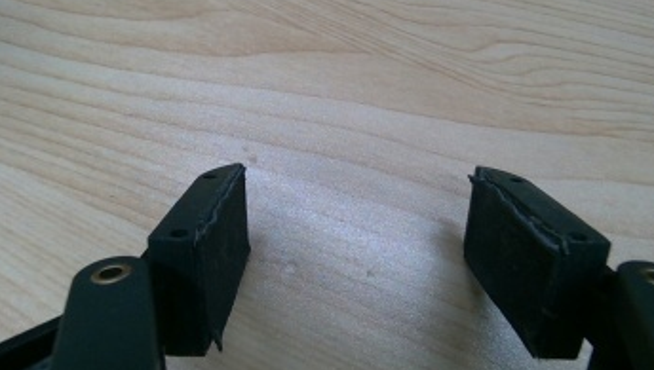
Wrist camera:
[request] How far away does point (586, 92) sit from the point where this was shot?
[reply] 13.2 centimeters
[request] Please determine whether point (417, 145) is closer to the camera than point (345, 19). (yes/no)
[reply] yes
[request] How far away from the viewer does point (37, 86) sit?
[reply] 13.0 centimeters
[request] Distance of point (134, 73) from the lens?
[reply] 13.3 centimeters
